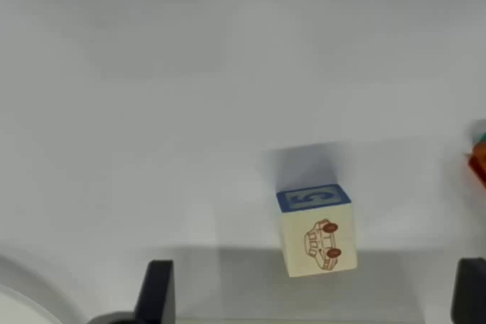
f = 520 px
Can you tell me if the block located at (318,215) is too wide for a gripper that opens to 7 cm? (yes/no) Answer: No.
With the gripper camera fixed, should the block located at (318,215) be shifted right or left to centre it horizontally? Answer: Left.
